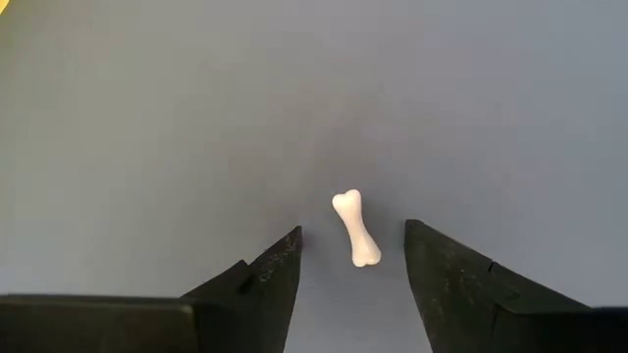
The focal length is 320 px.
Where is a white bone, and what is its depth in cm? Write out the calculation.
Pixel: (345, 201)
Edges: (344, 194), (369, 264)
Size in the image = sqrt((369 - 344)^2 + (264 - 194)^2) = 74 px
True size ≈ 2.3 cm
Distance = focal length * true size / size in the image = 320 * 2.3 / 74 = 9.9 cm
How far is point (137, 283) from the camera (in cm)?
10.2
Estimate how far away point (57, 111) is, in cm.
10.2
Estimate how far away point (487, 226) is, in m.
0.102
